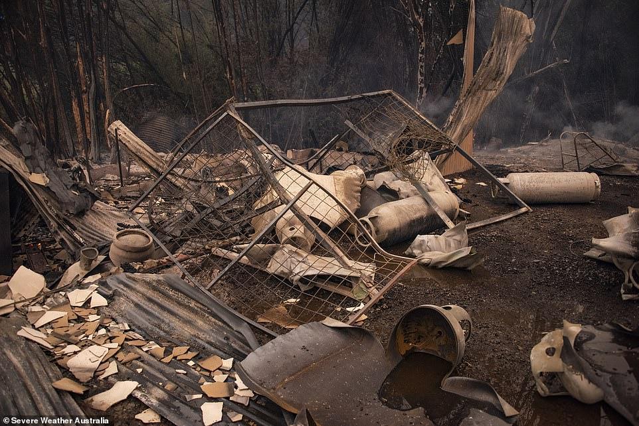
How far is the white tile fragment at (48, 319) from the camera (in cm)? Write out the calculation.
Opposite edges: (34, 326), (66, 311)
Real span ≈ 24.0 cm
Apparent span = √((66 − 34)² + (326 − 311)²) = 35 px
Focal length ≈ 430 px
Distance from the camera = focal length × real span / apparent span = 430 × 24.0 / 35 = 294.9 cm
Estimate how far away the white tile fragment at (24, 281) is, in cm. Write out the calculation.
Opposite edges: (8, 283), (45, 283)
Real span ≈ 30.7 cm
Apparent span = 45 − 8 = 37 px
Distance from the camera = focal length × real span / apparent span = 430 × 30.7 / 37 = 356.8 cm
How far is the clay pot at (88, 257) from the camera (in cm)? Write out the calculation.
Opposite edges: (88, 247), (88, 270)
Real span ≈ 21.2 cm
Apparent span = 270 − 247 = 23 px
Distance from the camera = focal length × real span / apparent span = 430 × 21.2 / 23 = 396.3 cm
